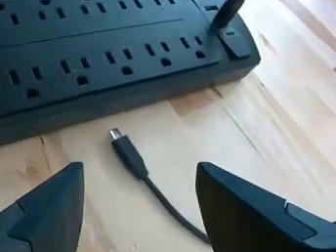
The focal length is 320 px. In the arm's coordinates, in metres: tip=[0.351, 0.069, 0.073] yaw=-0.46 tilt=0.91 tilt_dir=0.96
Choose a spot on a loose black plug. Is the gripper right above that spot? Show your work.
Loose black plug: pixel (125, 148)
Spot straight below the gripper: (112, 232)
Error right in the picture ≈ 0.006 m
Error up in the picture ≈ 0.050 m
Picture right, in the arm's axes = (cos(yaw), sin(yaw)) = (cos(-0.46), sin(-0.46)) = (0.896, -0.444)
Picture up, in the arm's axes = (-sin(yaw), cos(yaw)) = (0.444, 0.896)
Move = error right × picture right + error up × picture up = 0.006 × (0.896, -0.444) + 0.050 × (0.444, 0.896) = (0.028, 0.042) m
Target = tip + move = (0.351, 0.069) + (0.028, 0.042) = (0.379, 0.111) m
Length of the move = √(0.028² + 0.042²) = 0.050 m
Lined up (within 0.02 m)? 0.050 ≥ 0.02, so no
